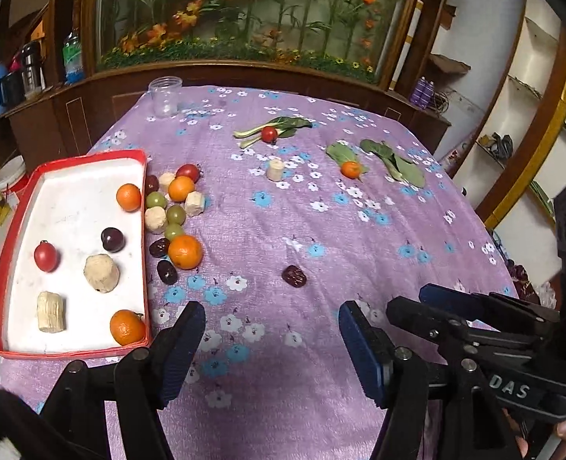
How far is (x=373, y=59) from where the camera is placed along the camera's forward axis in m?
1.21

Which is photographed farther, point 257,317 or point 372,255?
point 372,255

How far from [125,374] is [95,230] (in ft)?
0.85

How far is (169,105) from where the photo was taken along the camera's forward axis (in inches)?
17.71

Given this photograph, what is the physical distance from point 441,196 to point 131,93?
1.48 meters

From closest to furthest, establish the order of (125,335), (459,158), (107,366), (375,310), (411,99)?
1. (107,366)
2. (125,335)
3. (375,310)
4. (459,158)
5. (411,99)

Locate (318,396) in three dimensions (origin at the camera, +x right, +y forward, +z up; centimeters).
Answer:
(3.4, 18.0, -14.9)

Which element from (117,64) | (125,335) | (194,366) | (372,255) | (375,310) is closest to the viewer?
(125,335)

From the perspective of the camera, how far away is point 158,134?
1.356ft

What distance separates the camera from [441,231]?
1.274ft

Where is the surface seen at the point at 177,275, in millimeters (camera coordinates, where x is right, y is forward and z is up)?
(-108, 229, -45)

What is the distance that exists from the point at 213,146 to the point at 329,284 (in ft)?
1.01

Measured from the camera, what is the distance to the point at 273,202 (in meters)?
0.34

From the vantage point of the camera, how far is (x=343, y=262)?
0.953 feet

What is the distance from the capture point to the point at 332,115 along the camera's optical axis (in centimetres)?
63.4

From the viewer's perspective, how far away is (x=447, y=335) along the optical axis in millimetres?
94

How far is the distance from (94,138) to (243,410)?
1642 mm

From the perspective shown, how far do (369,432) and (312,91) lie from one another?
1512mm

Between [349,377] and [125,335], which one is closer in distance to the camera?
[125,335]

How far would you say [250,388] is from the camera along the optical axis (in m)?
0.18

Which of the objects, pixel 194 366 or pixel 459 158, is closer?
pixel 194 366

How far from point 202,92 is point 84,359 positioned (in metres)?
0.68

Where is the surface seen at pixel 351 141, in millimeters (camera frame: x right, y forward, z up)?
(164, 539, 212)
